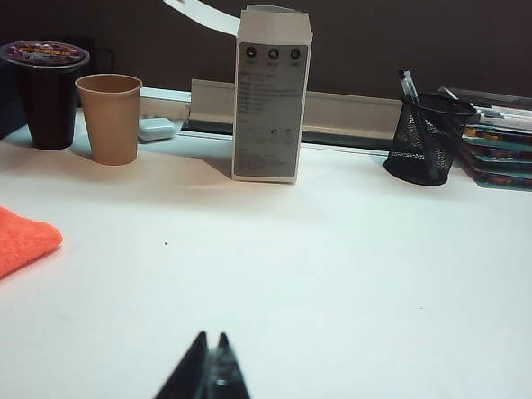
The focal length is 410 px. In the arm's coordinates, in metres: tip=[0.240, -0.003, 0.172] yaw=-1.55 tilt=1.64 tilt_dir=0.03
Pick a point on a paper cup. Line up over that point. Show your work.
Paper cup: pixel (111, 118)
Going straight down, the gripper lands: below the picture
Error right in the picture ≈ -0.150 m
Error up in the picture ≈ 0.382 m
Picture right, in the arm's axes = (cos(yaw), sin(yaw)) = (cos(-1.55), sin(-1.55)) = (0.021, -1.000)
Picture up, in the arm's axes = (-sin(yaw), cos(yaw)) = (1.000, 0.021)
Move = error right × picture right + error up × picture up = -0.150 × (0.021, -1.000) + 0.382 × (1.000, 0.021) = (0.379, 0.158) m
Target = tip + move = (0.240, -0.003) + (0.379, 0.158) = (0.619, 0.155) m
Distance to move = √(0.379² + 0.158²) = 0.411 m
Already lined up (within 0.02 m)? 0.411 ≥ 0.02, so no
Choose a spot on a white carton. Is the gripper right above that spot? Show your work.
White carton: pixel (268, 92)
Going straight down, the gripper lands: below the picture
Error right in the picture ≈ 0.026 m
Error up in the picture ≈ 0.373 m
Picture right, in the arm's axes = (cos(yaw), sin(yaw)) = (cos(-1.55), sin(-1.55)) = (0.021, -1.000)
Picture up, in the arm's axes = (-sin(yaw), cos(yaw)) = (1.000, 0.021)
Move = error right × picture right + error up × picture up = 0.026 × (0.021, -1.000) + 0.373 × (1.000, 0.021) = (0.374, -0.018) m
Target = tip + move = (0.240, -0.003) + (0.374, -0.018) = (0.614, -0.021) m
Distance to move = √(0.374² + (-0.018)²) = 0.374 m
Lined up (within 0.02 m)? 0.374 ≥ 0.02, so no
